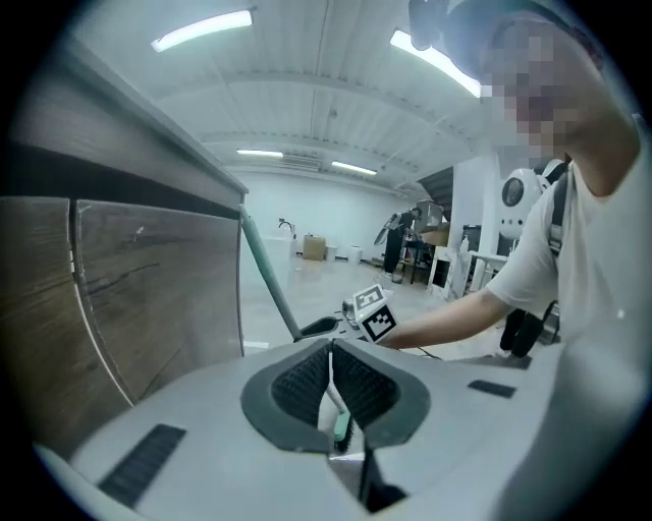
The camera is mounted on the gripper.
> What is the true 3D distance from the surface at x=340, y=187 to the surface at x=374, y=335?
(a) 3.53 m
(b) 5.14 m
(b)
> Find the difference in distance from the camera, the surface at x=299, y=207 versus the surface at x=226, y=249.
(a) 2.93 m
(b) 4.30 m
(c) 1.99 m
(b)
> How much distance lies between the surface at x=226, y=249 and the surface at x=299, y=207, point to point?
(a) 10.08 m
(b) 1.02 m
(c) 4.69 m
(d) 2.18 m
(c)
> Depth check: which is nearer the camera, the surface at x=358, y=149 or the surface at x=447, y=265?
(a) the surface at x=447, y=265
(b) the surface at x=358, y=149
(a)
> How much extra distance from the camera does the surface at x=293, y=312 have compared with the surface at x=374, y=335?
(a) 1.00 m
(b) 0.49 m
(a)
